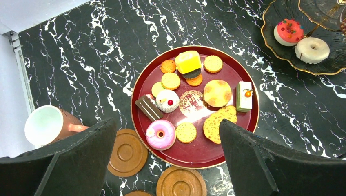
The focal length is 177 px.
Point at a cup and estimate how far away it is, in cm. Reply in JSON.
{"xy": [49, 124], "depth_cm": 36.0}
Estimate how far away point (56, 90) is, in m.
0.490
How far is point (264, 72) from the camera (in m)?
0.448
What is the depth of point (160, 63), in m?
0.472
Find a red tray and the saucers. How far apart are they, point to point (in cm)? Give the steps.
Red tray: at (204, 147), depth ≈ 40.7 cm
Saucers: at (127, 151), depth ≈ 41.8 cm
Gap in the image plane ≈ 18.0 cm
Depth gap = 41.8 - 40.7 = 1.1 cm
Total distance = √(gap in the image plane² + depth gap²) = √(18.0² + 1.1²) = 18.0 cm
